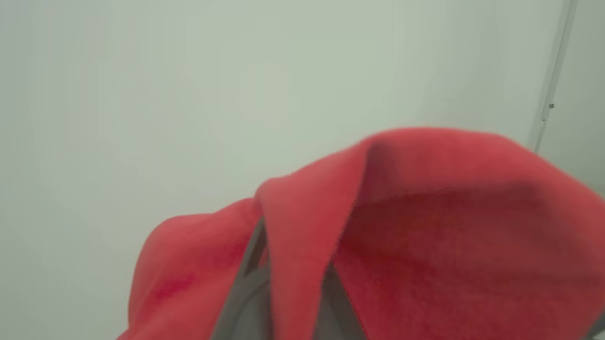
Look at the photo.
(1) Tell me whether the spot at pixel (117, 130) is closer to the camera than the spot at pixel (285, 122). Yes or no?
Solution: Yes
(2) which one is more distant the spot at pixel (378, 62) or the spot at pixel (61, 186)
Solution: The spot at pixel (378, 62) is the more distant one.
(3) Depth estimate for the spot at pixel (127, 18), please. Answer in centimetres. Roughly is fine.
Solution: Maybe 47cm.
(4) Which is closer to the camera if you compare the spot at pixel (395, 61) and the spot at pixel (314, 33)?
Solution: It looks like the spot at pixel (314, 33) is nearer.
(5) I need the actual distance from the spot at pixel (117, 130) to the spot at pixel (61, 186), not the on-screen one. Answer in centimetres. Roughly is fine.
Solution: Around 11cm.
